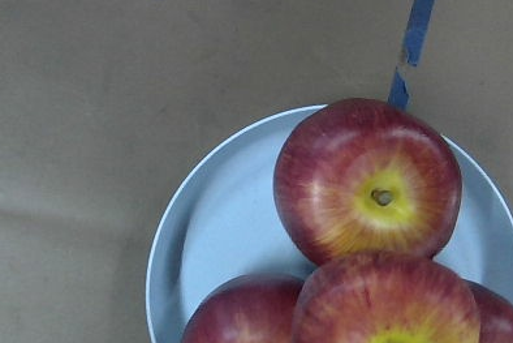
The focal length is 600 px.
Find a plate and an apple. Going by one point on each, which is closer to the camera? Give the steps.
Plate: pixel (219, 234), depth ≈ 30.4 cm
Apple: pixel (367, 179), depth ≈ 23.6 cm
Depths: 23.6 < 30.4
Answer: apple
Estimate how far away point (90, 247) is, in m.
0.309
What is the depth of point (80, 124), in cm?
30.4
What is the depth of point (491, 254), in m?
0.302
